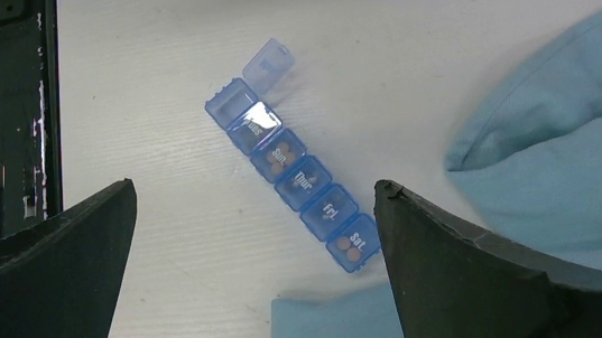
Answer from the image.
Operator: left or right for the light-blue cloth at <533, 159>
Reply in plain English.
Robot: Right, that's it.
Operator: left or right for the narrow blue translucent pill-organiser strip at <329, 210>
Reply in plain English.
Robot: Right, that's it.
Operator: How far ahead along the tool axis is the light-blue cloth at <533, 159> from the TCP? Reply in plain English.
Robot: 9.2 cm more.
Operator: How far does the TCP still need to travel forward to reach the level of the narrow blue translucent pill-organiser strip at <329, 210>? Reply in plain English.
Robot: 7.8 cm.
